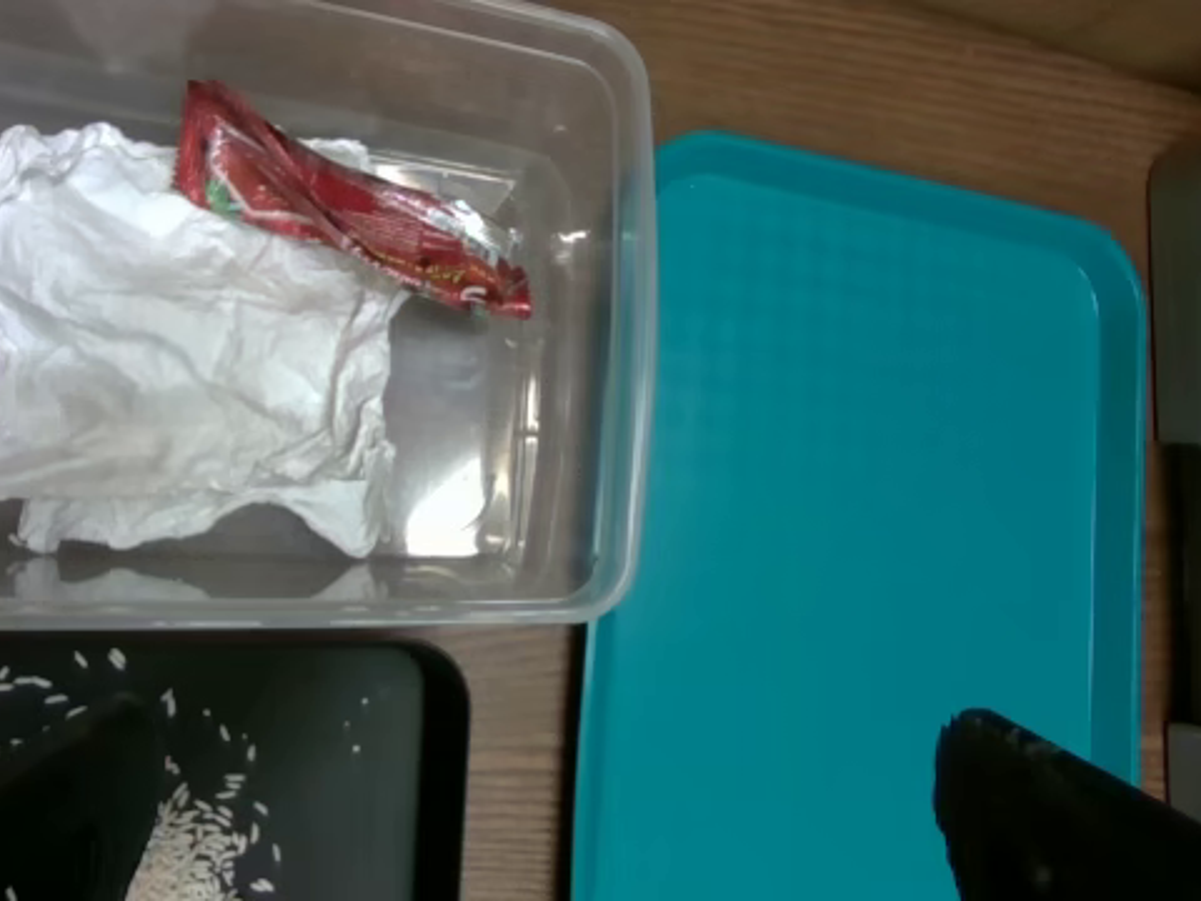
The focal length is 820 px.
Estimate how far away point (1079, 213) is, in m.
0.450
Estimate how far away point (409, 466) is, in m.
0.327
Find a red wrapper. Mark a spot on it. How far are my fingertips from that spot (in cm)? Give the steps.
Where the fingertips would meet: at (545, 741), depth ≈ 9.5 cm
Red wrapper: at (253, 173), depth ≈ 28.3 cm
Forward = object depth − fingertip depth = 28.3 − 9.5 = 18.8 cm
Right of the fingertips ≈ -10.4 cm
Down from the fingertips ≈ -13.1 cm
Distance = √(forward² + right² + down²) = √(18.8² + (-10.4)² + (-13.1)²) = 25.2 cm
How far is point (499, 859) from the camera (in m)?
0.328
